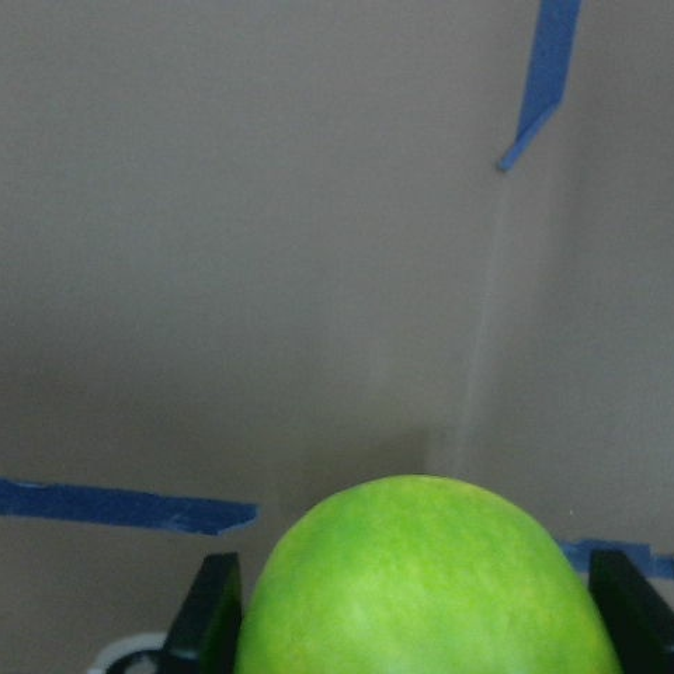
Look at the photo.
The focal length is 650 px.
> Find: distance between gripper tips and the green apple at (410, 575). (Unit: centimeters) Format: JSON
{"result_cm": 3}
